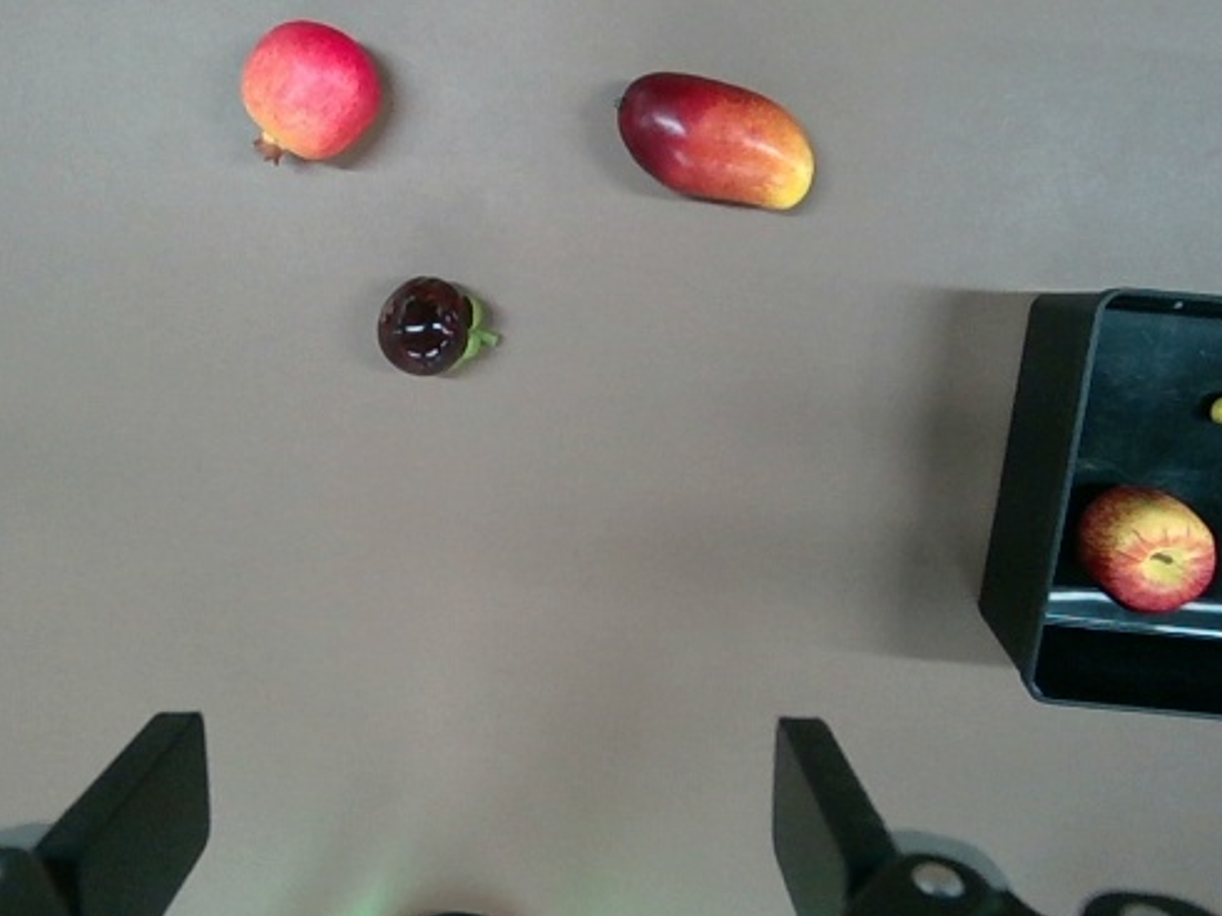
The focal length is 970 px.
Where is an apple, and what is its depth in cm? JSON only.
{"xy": [1148, 548], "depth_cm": 57.4}
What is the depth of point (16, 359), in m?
0.661
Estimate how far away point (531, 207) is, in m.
0.623
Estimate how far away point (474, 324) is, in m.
0.605
